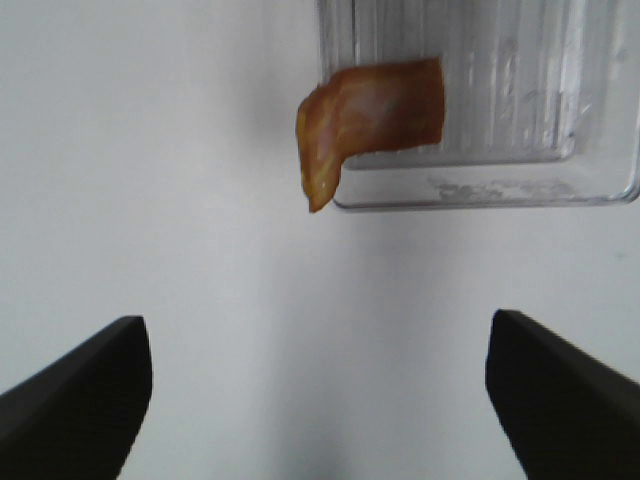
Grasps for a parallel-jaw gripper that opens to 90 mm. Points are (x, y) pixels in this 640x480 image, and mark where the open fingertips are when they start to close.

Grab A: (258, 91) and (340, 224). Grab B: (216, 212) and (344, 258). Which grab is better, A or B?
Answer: A

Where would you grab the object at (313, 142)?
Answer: [[273, 142], [360, 139]]

